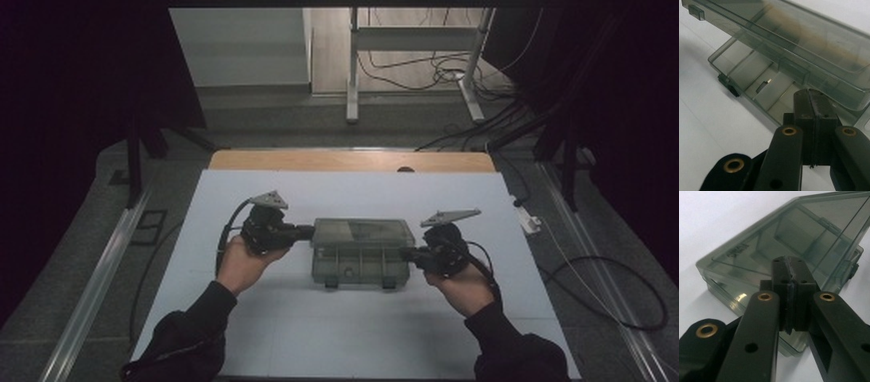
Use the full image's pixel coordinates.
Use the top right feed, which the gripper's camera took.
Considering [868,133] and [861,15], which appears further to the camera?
[861,15]

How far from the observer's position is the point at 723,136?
230 millimetres

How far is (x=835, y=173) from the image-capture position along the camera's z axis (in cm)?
7.1

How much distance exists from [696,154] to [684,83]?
0.394 ft

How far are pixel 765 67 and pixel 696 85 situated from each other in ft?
0.38

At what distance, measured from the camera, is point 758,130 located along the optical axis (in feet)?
0.72

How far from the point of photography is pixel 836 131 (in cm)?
7.0

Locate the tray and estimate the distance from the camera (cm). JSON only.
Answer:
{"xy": [755, 79], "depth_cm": 25.2}

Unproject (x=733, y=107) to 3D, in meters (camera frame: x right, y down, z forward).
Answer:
(-0.055, 0.017, 0.245)

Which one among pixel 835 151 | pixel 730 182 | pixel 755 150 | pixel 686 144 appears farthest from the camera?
pixel 686 144

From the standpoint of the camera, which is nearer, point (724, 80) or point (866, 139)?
point (866, 139)

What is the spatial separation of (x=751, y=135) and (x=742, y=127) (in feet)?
0.06

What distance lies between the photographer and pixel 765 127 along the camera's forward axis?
21.9cm

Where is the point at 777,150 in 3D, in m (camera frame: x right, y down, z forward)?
(0.001, 0.019, 0.062)

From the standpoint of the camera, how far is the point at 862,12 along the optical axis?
254 mm

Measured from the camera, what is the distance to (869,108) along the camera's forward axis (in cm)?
15.2

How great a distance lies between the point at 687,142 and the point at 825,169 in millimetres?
181

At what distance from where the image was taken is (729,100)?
0.25 meters
